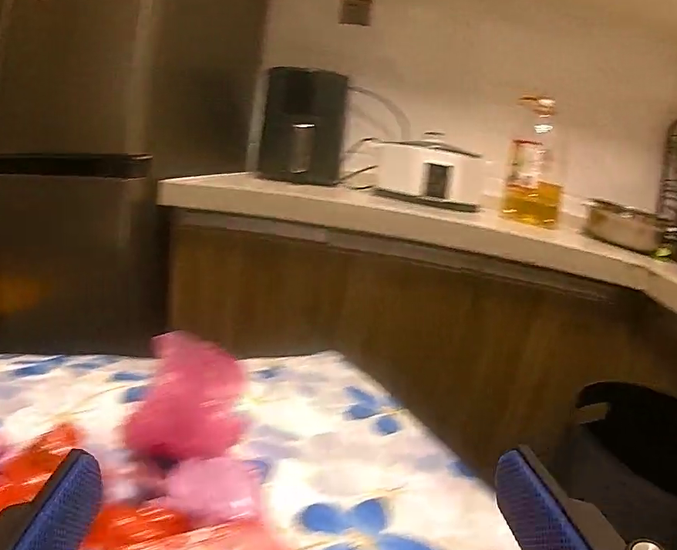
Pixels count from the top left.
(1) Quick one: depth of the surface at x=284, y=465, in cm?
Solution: about 34.6 centimeters
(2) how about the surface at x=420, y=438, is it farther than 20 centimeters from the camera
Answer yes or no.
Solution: yes
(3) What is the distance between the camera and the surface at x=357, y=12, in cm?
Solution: about 129.4 centimeters
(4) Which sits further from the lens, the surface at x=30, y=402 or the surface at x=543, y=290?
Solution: the surface at x=543, y=290
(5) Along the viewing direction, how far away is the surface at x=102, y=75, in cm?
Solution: about 73.2 centimeters
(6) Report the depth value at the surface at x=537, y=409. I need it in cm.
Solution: about 91.7 centimeters
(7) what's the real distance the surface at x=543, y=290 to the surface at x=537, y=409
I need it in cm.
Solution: about 25.6 centimeters
